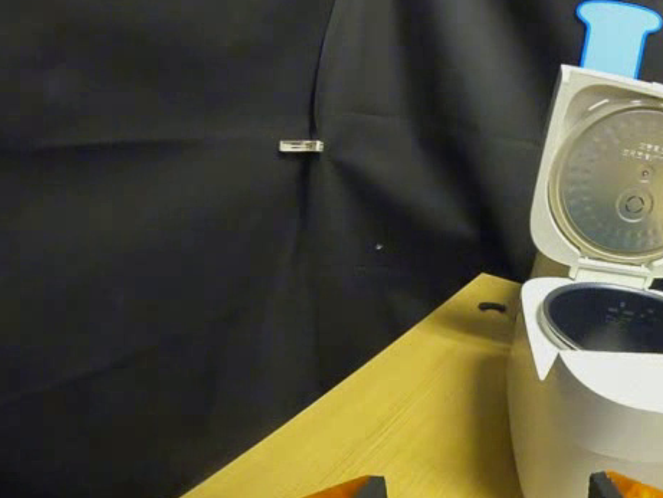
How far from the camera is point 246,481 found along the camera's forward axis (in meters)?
0.356

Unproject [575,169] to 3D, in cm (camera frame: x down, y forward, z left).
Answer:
(-9.8, 41.6, -24.4)

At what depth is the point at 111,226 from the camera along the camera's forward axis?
0.651 metres

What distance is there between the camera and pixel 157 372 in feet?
2.534

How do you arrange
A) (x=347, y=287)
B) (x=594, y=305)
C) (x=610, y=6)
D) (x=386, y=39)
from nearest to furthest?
(x=594, y=305)
(x=610, y=6)
(x=386, y=39)
(x=347, y=287)

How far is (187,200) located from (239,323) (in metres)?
0.306

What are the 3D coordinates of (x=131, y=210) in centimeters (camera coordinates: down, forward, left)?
(-6.9, 67.4, 31.9)

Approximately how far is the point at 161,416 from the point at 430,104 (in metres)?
0.854

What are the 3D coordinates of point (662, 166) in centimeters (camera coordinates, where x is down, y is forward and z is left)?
(-10.7, 38.1, -33.5)

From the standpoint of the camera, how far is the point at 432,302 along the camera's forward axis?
0.997 meters

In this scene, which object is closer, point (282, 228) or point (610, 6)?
point (610, 6)

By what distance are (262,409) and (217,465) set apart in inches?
7.42

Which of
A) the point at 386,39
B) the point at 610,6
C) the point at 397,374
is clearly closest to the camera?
the point at 397,374

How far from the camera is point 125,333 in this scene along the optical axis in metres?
0.708

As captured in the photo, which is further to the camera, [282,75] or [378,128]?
[378,128]

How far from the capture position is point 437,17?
31.22 inches

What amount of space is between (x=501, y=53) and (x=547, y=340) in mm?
675

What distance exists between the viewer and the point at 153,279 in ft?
2.407

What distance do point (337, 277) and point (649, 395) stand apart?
814 mm

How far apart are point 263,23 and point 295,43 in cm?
9.0

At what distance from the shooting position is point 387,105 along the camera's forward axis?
88.9cm

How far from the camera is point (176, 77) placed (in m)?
0.655
